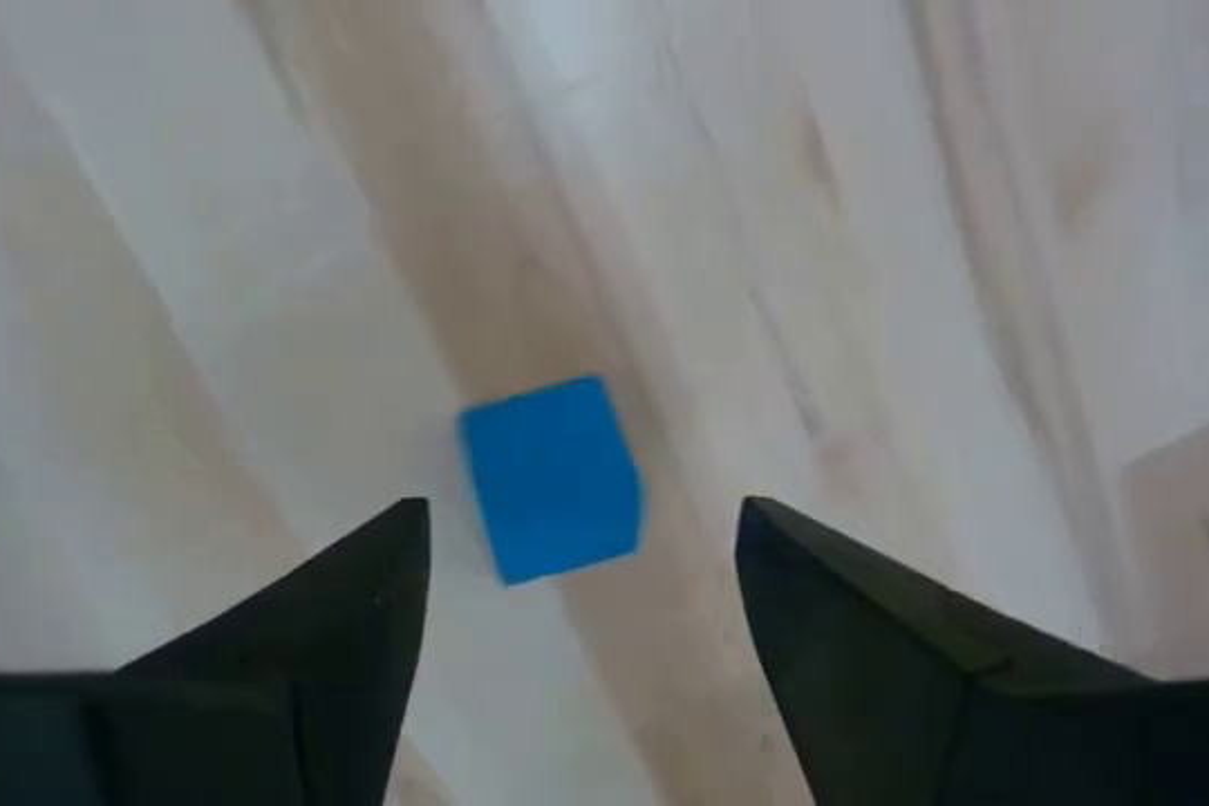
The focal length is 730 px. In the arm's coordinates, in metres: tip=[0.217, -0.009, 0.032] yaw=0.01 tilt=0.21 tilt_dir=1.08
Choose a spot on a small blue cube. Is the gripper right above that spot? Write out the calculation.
Small blue cube: pixel (554, 475)
Going straight down, the gripper lands at: (551, 469)
Offset right in the image ~ 0.001 m
Offset up in the image ~ -0.001 m
Image right, in the arm's axes = (cos(yaw), sin(yaw)) = (cos(0.01), sin(0.01)) = (1.000, 0.010)
Image up, in the arm's axes = (-sin(yaw), cos(yaw)) = (-0.010, 1.000)
Move = offset right * image right + offset up * image up = 0.001 * (1.000, 0.010) + (-0.001) * (-0.010, 1.000) = (0.001, -0.001) m
New position = tip + move = (0.217, -0.009) + (0.001, -0.001) = (0.218, -0.010) m
Length of the move = sqrt(0.001**2 + (-0.001)**2) = 0.001 m
Lined up (within 0.02 m)? 0.001 < 0.02, so yes
